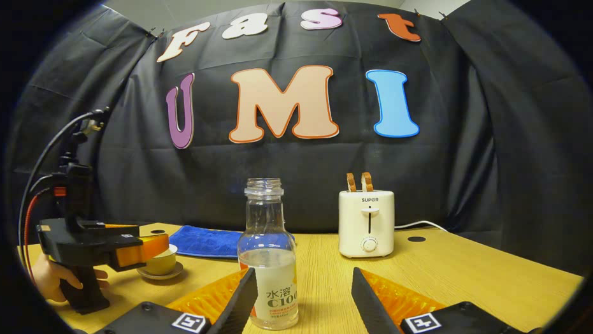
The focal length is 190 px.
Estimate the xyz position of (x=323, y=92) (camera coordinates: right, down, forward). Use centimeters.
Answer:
(8.4, -28.2, 58.1)

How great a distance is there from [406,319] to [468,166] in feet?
2.41

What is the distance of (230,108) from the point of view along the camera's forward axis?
0.61 metres

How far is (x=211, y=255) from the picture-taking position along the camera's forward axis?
0.37 meters

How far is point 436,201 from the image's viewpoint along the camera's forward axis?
20.93 inches

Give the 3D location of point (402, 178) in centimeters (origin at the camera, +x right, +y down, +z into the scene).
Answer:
(33.7, 3.2, 55.0)

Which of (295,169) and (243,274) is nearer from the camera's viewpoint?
(243,274)

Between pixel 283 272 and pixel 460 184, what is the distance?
2.306 ft

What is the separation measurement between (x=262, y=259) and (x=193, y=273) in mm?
258

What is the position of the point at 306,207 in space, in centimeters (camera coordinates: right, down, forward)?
(3.2, 14.4, 59.8)

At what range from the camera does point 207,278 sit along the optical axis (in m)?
0.27

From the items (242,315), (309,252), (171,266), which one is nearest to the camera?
(242,315)

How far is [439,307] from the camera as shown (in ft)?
0.16

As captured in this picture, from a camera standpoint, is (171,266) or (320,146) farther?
(320,146)

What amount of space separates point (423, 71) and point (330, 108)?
45.8 centimetres

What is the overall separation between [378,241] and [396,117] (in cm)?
44.5

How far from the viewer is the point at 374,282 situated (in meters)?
0.10

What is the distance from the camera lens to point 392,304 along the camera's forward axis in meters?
0.07

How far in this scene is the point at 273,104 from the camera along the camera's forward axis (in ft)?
1.96

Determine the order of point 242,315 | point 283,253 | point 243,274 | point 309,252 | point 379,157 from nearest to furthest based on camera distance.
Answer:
1. point 242,315
2. point 243,274
3. point 283,253
4. point 309,252
5. point 379,157

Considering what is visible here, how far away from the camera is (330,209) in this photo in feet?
1.94

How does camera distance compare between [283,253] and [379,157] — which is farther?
[379,157]

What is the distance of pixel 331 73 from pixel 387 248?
2.020 feet
